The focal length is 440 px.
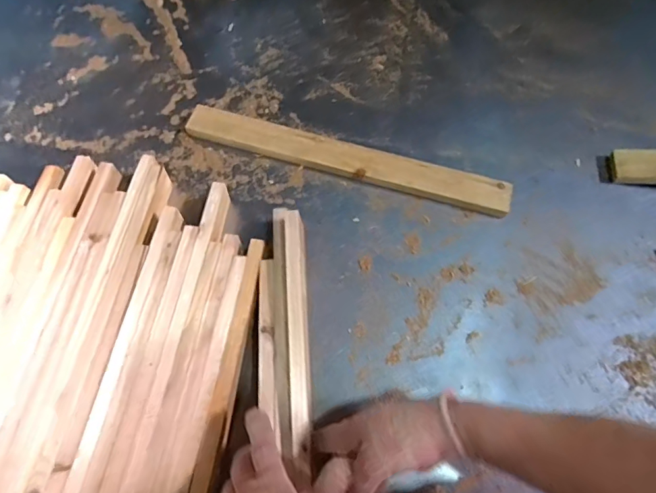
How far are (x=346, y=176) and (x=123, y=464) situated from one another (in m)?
0.46

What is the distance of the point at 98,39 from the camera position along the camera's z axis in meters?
0.81

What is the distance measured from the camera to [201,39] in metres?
0.80

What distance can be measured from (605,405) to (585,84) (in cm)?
54.6

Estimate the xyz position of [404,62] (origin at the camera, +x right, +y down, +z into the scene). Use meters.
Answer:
(0.135, -0.325, 0.785)

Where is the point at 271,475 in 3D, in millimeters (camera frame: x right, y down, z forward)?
(-51, 206, 400)

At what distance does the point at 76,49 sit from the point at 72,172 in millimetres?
317

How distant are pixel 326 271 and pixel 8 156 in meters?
0.54

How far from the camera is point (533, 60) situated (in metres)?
0.80

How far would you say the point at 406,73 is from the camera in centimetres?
77.0

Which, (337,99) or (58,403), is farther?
(337,99)

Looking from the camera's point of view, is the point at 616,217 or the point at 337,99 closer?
the point at 616,217

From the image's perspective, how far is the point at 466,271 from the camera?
61.9 centimetres

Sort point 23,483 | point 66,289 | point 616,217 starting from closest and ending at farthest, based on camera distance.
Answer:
point 23,483
point 66,289
point 616,217

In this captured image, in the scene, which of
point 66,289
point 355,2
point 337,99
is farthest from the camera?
point 355,2

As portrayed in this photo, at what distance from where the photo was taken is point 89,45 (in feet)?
2.65

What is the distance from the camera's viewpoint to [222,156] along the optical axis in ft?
2.29

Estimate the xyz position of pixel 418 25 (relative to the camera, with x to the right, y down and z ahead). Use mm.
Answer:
(169, -413, 831)

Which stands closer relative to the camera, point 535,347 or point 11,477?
point 11,477

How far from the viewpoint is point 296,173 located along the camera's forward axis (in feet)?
2.24

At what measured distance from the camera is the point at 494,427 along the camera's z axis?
1.230ft

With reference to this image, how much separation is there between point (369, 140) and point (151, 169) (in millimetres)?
335

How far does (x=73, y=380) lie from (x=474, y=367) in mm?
481
